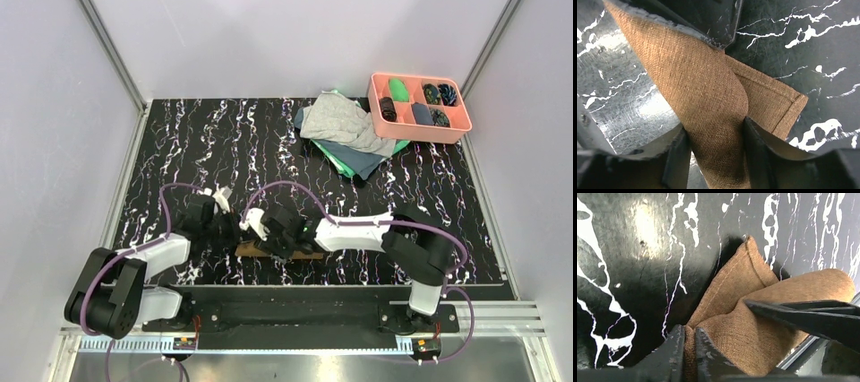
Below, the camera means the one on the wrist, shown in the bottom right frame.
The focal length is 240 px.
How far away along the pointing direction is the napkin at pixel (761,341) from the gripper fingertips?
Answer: 0.8cm ahead.
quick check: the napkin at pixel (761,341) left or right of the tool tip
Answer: Pretty sure it's right.
